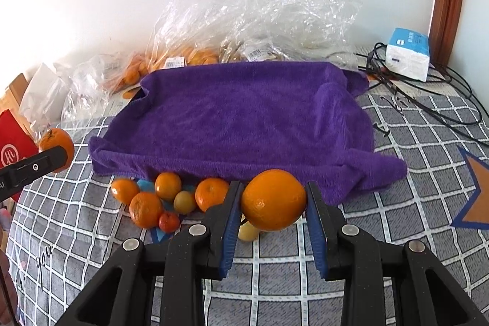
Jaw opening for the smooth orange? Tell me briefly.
Around 3.1 centimeters across.

